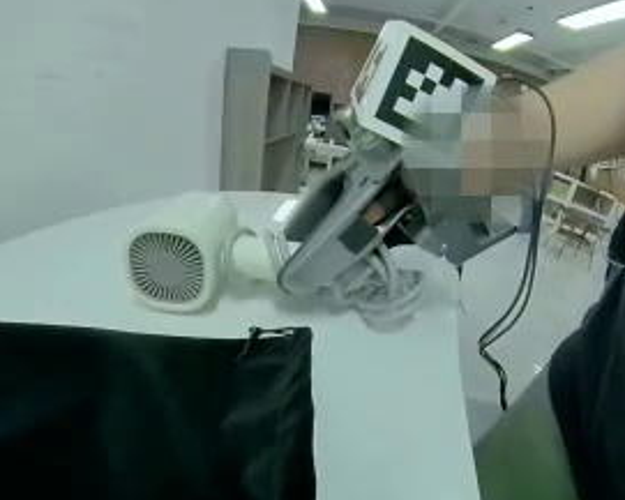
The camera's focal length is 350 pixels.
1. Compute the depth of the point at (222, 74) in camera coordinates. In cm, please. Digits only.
106.8
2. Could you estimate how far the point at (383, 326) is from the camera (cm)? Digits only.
29.3
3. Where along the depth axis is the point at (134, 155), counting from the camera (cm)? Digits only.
68.7
